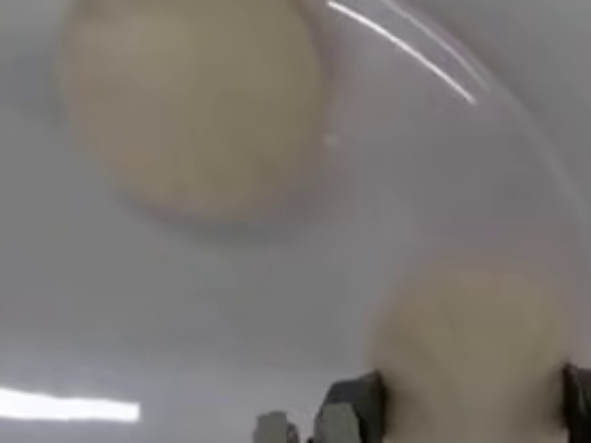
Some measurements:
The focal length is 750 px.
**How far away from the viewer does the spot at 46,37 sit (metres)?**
0.26

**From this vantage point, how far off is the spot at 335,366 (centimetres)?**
27

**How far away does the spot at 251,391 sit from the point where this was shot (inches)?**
10

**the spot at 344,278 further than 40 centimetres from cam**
No.

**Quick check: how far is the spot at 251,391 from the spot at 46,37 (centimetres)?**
13

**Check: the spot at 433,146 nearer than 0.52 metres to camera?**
Yes.

